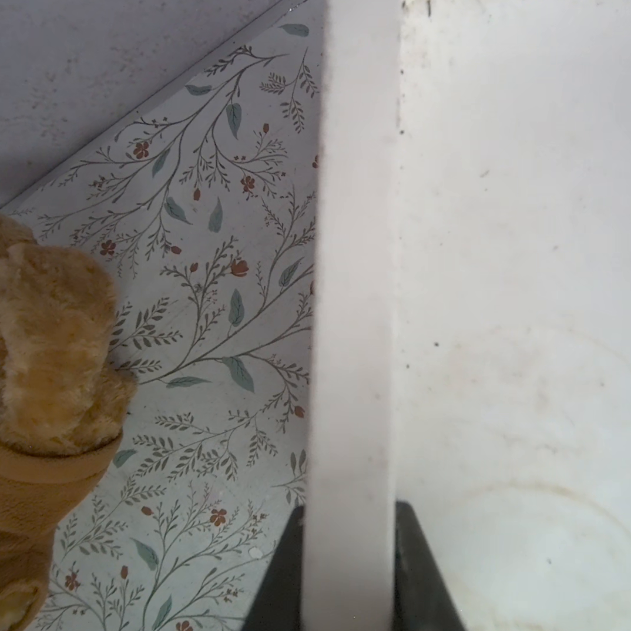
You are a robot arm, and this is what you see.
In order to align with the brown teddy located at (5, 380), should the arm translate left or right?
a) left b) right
a)
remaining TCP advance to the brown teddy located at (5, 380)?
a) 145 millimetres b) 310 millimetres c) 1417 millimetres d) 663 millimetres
a)
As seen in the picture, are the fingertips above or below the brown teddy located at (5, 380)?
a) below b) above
a)
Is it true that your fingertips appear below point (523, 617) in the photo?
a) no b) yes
a)
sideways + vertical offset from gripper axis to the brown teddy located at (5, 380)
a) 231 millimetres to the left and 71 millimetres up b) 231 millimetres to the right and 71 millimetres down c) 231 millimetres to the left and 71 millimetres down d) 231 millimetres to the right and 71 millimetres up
c)
